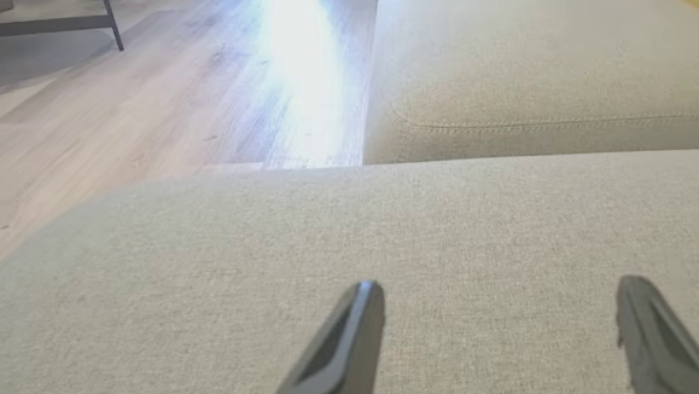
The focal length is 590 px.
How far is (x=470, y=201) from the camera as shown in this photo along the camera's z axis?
0.383 meters

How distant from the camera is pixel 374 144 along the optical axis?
680 millimetres

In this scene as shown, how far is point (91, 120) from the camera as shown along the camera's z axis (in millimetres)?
1688

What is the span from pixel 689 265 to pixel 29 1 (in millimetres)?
3399

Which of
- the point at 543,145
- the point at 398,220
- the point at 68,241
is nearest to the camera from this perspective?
the point at 398,220

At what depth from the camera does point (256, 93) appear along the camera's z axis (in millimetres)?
1776

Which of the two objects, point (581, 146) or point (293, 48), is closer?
point (581, 146)

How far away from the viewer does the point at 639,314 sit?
0.086 meters

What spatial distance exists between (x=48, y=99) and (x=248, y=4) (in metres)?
1.195

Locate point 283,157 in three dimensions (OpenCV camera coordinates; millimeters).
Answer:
(-138, -86, 1387)

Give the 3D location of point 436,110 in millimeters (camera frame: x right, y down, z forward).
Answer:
(92, -93, 633)

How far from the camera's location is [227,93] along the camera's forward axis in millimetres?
1791

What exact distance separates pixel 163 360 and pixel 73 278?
0.115 metres

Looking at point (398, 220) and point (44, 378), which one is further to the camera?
point (398, 220)

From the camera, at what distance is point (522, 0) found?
0.924 metres

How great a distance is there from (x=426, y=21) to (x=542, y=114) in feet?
1.124

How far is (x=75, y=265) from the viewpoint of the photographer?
1.292 feet

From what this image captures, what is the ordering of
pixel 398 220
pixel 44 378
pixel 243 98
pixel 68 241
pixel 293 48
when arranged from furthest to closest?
1. pixel 293 48
2. pixel 243 98
3. pixel 68 241
4. pixel 398 220
5. pixel 44 378

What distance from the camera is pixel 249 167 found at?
1.365m

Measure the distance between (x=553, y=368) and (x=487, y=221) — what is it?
0.420 ft

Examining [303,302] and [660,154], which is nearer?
[303,302]

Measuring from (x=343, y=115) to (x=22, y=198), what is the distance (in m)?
0.705

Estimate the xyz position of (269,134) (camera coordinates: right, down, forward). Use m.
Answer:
(-0.181, -0.148, 1.520)
